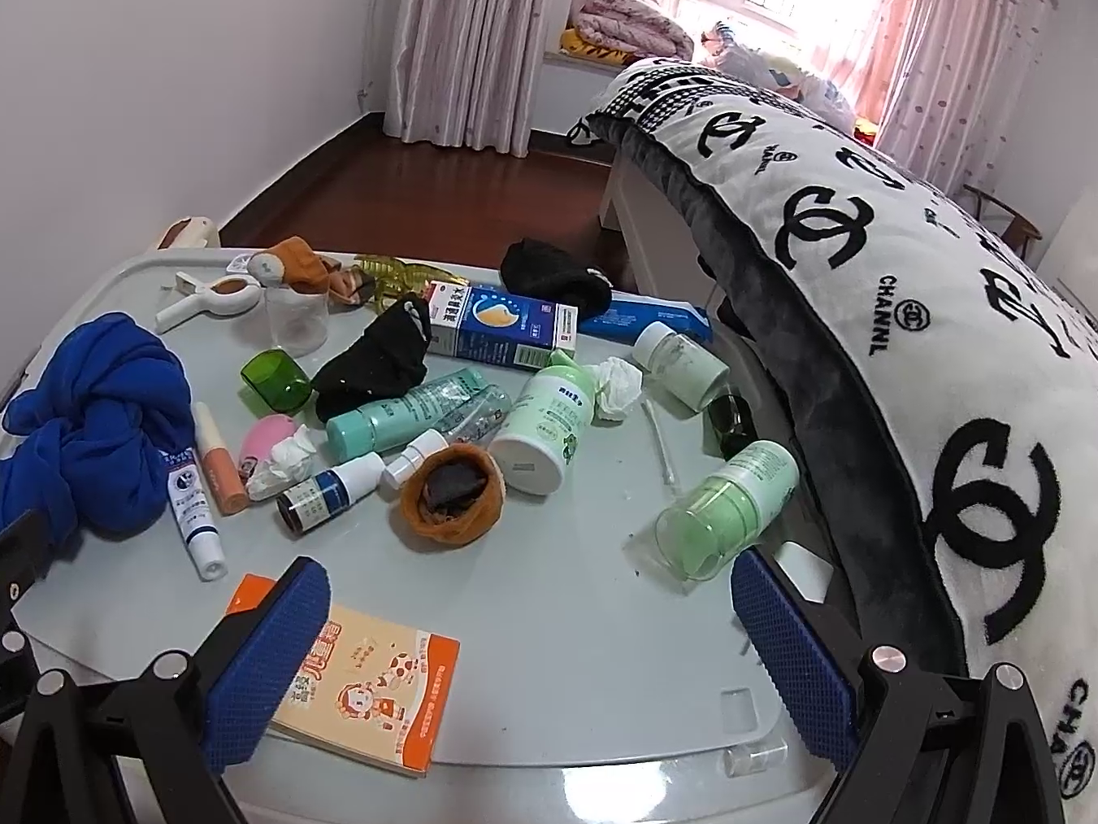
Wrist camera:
the white bottle seen at (672, 359) width - 1.5 inches
Distance (the black-and-white patterned quilt seen at (880, 294), the white plastic lid seen at (428, 444)) - 12.1 inches
true distance the white bottle seen at (672, 359) to the box seen at (478, 323) - 5.6 inches
